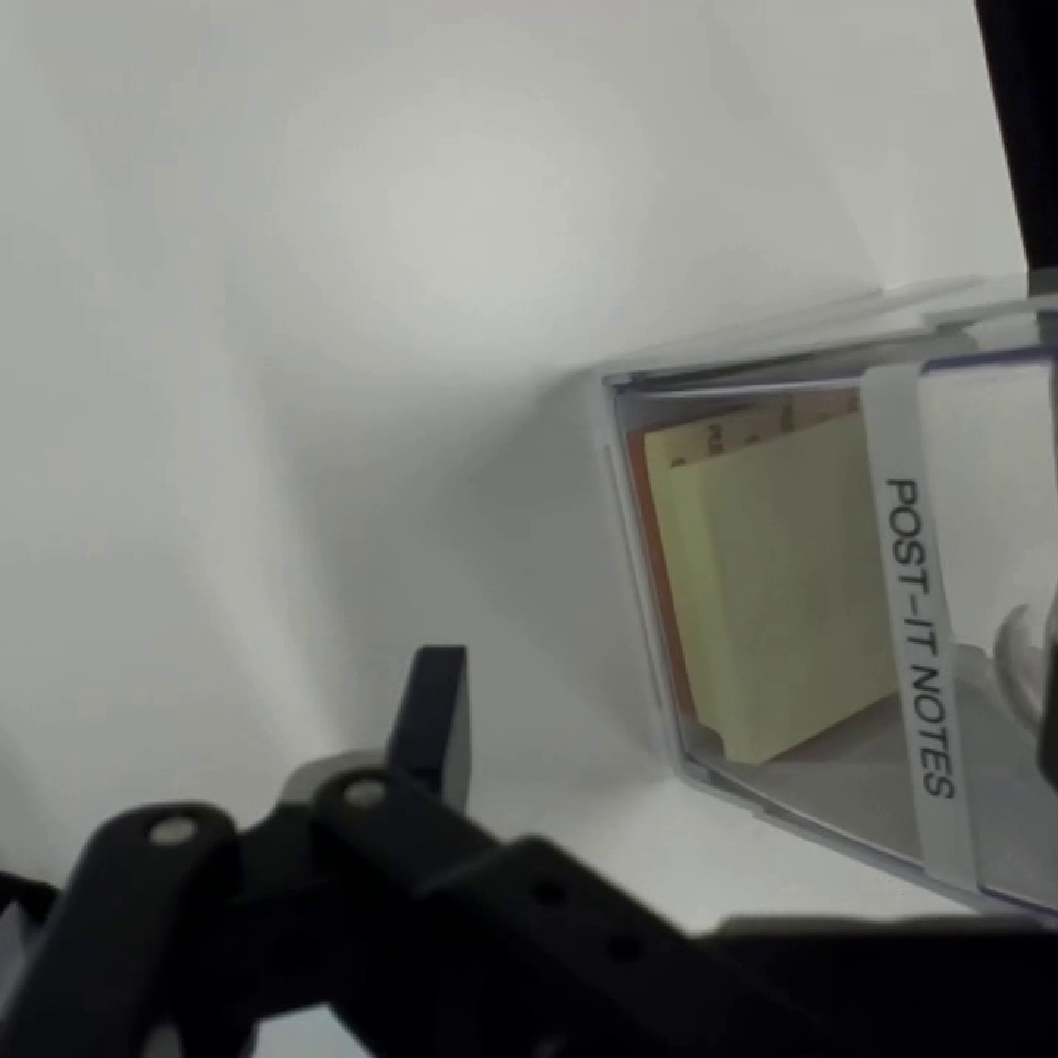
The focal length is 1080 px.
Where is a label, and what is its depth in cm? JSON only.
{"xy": [889, 384], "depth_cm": 18.4}
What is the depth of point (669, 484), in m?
0.25
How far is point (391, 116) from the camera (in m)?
0.23
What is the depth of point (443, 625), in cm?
24.9
